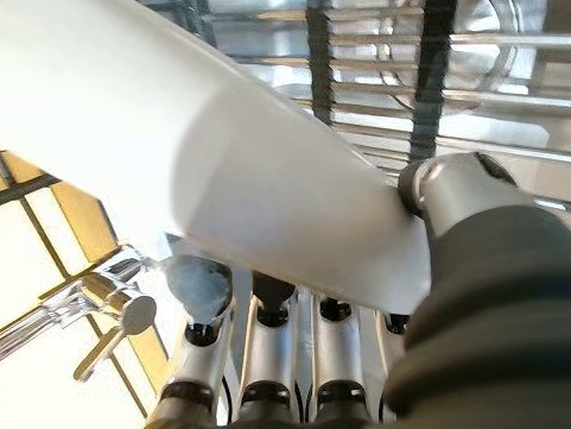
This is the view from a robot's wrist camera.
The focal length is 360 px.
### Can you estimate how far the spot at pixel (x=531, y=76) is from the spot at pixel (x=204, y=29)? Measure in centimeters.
22.4 cm

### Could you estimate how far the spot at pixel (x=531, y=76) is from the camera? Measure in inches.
7.4 in

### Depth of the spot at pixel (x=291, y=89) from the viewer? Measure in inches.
11.2 in

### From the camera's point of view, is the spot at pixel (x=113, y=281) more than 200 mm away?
Yes

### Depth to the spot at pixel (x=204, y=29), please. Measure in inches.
11.4 in

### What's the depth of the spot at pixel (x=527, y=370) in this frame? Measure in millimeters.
43 mm

